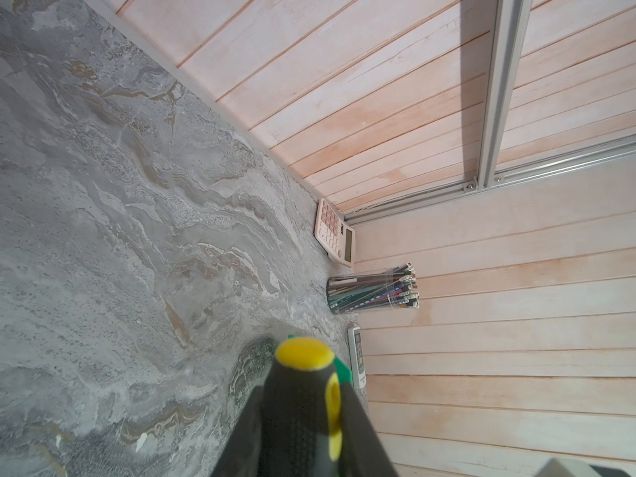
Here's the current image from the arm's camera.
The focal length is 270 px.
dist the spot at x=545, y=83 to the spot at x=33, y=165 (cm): 70
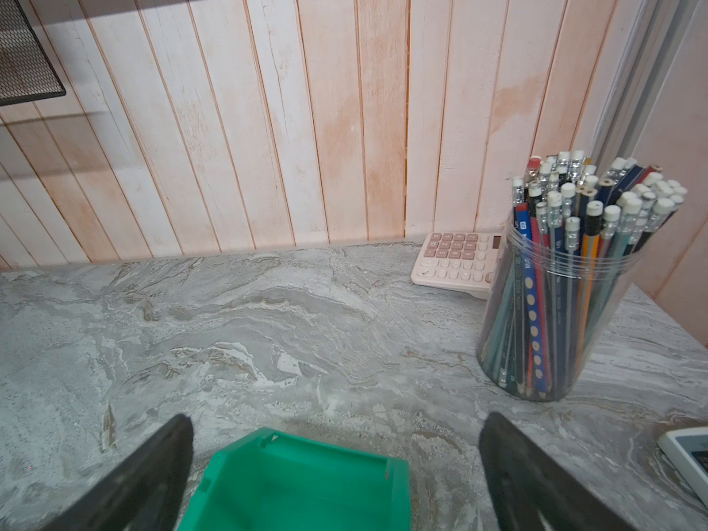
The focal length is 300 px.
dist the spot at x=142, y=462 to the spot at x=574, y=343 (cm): 28
